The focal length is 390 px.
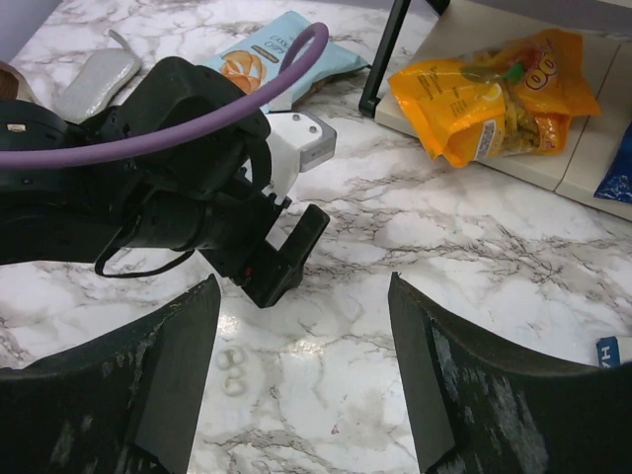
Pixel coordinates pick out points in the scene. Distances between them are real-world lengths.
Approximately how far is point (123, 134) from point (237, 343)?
260 mm

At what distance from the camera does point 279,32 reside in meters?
0.564

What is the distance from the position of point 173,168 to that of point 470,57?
1.219ft

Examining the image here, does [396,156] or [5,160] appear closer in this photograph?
[5,160]

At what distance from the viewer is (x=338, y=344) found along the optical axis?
1.307 ft

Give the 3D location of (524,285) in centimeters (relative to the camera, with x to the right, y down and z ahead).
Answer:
(21.5, 4.9, 40.2)

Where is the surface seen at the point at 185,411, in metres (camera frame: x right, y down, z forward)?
(-0.039, 0.050, 0.112)

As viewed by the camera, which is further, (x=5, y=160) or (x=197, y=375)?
(x=5, y=160)

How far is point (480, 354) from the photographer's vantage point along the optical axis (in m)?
0.078

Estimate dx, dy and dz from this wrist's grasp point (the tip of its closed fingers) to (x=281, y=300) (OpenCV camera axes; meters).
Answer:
(-0.034, 0.048, 0.276)

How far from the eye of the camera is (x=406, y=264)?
0.427m

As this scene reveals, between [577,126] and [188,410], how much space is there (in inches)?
20.02

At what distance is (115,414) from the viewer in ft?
0.245

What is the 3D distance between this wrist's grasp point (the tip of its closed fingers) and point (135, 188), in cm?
13.0

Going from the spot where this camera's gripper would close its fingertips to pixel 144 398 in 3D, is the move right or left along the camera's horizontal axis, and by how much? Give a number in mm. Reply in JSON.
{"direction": "left", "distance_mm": 33}

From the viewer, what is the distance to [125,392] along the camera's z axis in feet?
0.258

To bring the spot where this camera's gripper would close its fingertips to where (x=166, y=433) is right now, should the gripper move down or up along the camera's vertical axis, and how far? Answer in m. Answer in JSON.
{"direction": "down", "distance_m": 0.030}

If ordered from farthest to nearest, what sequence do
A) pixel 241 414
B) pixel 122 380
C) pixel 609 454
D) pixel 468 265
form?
1. pixel 468 265
2. pixel 241 414
3. pixel 122 380
4. pixel 609 454

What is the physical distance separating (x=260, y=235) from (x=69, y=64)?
0.563 m

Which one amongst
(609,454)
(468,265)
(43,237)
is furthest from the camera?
(468,265)

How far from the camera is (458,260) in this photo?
1.385 feet

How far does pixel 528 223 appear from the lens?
43.1 centimetres

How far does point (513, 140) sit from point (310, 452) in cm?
36.8

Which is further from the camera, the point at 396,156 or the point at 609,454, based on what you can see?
the point at 396,156

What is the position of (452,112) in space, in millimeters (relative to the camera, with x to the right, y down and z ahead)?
(139, -131, 399)

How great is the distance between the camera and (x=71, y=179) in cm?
19.5

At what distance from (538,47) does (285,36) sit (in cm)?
33.0
